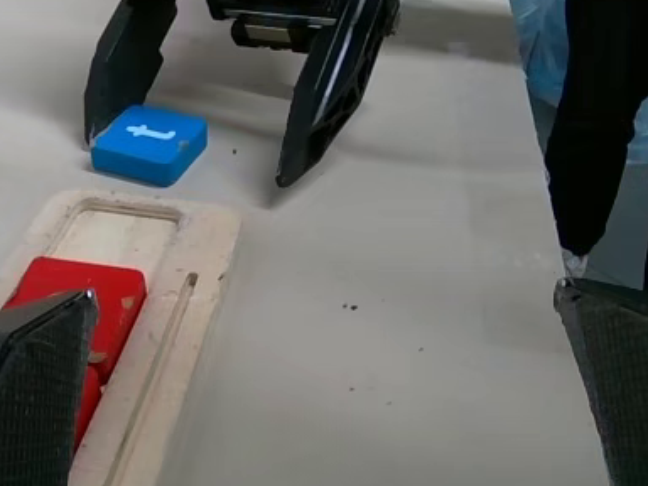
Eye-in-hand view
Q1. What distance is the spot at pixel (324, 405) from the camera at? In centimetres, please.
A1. I'd say 16.1 centimetres.

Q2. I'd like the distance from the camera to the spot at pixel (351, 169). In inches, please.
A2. The spot at pixel (351, 169) sits about 9.4 inches away.

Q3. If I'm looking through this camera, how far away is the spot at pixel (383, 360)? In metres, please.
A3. I'd estimate 0.174 metres.

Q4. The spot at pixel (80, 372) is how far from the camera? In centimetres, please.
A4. About 9.5 centimetres.

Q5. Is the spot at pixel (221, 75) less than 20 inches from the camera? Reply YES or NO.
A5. YES

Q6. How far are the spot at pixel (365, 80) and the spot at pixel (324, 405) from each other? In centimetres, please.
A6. Just about 12.3 centimetres.

